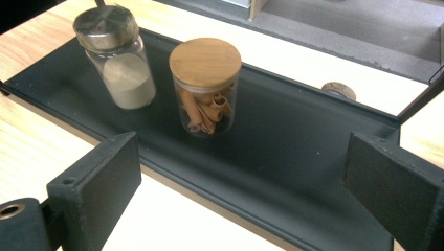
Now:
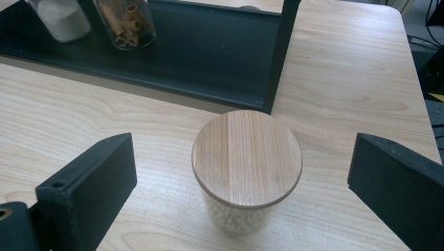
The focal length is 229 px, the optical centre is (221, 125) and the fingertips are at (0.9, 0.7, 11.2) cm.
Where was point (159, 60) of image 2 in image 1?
[239, 161]
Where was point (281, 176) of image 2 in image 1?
out of view
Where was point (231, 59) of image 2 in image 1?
[330, 178]
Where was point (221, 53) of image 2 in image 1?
[316, 166]
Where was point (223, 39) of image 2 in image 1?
[318, 142]
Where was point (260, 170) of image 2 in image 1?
out of view
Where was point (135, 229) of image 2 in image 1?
out of view
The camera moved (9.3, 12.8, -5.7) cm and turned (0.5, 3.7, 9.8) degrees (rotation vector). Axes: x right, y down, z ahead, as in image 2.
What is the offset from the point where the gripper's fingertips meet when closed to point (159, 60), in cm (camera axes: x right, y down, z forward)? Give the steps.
Match in image 1: (239, 161)
Lens distortion: small
With the camera's turn undone = (239, 161) rotated by (-0.5, -3.7, -9.8) degrees = (230, 161)
Shift in y = 161 - 60 = 101 px
Pixels from centre = 161 - 125 = 36 px
Depth = (focal length * move down - pixels from centre * move ahead) / shift = (229 * 12.8 - 36 * (-5.7)) / 101 = (2931.2 - (-205.2)) / 101 = 3136.4 / 101 = 31.1 cm
Right of the camera = (x - centre x) * depth / focal length = (159 - 221) * 31.1 / 229 = -8.4 cm
Down from the camera = (y - centre y) * depth / focal length = (60 - 125) * 31.1 / 229 = -8.8 cm
From the fingertips = (right, down, depth) - fingertips = (-8.4, -8.8, 31.1) - (0.9, 0.7, 11.2) = (-9.3, -9.5, 19.9) cm
Would closing now pinch that exact spot? no
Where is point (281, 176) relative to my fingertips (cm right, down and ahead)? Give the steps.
Match in image 1: out of view, so can't triangulate
Estimated depth ≈ 12.9 cm
Right of the camera = (x - centre x) * depth / focal length = (281 - 221) * 12.9 / 229 = 3.4 cm
Down from the camera = (y - centre y) * depth / focal length = (176 - 125) * 12.9 / 229 = 2.9 cm
From the fingertips = (right, down, depth) - fingertips = (3.4, 2.9, 12.9) - (0.9, 0.7, 11.2) = (2.5, 2.2, 1.7) cm
Would closing now pinch that exact spot? no
